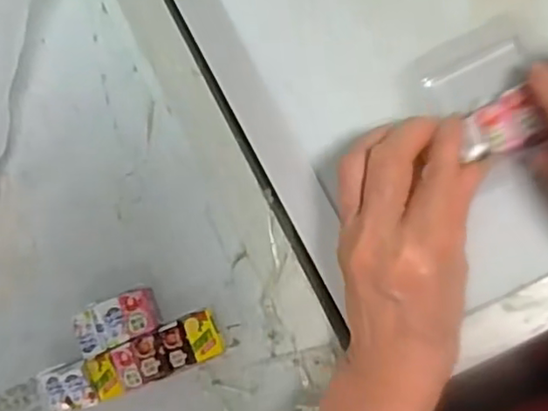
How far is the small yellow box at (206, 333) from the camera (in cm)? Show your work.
Edges: (193, 313), (212, 359)
Physical span ≈ 2.8 cm
Span in the image = √((212 − 193)² + (359 − 313)²) = 50 px
Focal length ≈ 610 px
Depth = focal length × physical span / span in the image = 610 × 2.8 / 50 = 34.2 cm
